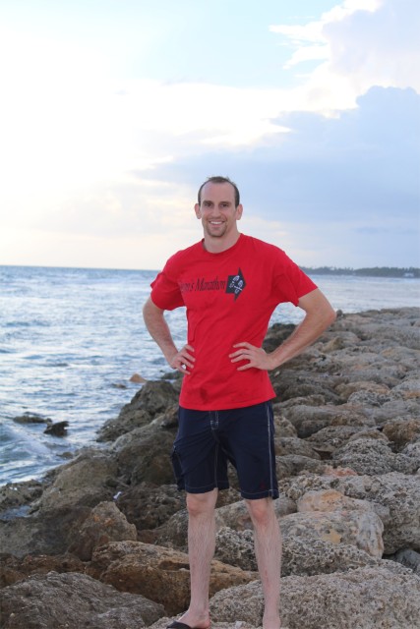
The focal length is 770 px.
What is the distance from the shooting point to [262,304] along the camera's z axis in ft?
12.2

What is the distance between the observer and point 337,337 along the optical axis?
1775 centimetres

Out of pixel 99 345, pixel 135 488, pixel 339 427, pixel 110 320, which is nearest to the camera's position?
pixel 135 488

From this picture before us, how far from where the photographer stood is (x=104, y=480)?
7898mm

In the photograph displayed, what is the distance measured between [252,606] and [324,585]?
14.6 inches

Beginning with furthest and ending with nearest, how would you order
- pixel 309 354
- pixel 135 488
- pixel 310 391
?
pixel 309 354
pixel 310 391
pixel 135 488

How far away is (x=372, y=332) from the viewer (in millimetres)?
19297

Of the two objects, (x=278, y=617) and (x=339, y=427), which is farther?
(x=339, y=427)

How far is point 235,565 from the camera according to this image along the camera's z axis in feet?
15.3

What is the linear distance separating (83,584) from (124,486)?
3668mm

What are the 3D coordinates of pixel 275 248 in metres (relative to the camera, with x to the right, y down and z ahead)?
(0.32, -0.32, 3.75)

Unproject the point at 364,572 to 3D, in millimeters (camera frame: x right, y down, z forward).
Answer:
(796, 1331, 3945)

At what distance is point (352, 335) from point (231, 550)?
47.1 feet

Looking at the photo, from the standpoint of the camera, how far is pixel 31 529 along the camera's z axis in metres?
6.29

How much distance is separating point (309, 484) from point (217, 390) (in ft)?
6.85

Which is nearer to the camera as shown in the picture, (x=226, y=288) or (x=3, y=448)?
(x=226, y=288)

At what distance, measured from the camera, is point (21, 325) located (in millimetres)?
31422

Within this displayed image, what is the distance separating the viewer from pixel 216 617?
381cm

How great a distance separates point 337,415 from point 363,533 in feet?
12.4

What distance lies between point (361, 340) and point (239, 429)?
15238 millimetres

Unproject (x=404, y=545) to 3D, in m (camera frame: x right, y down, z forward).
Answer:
(1.31, 1.56, 5.14)

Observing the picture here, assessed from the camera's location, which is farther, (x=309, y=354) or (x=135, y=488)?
(x=309, y=354)

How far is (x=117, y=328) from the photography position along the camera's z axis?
3133 centimetres
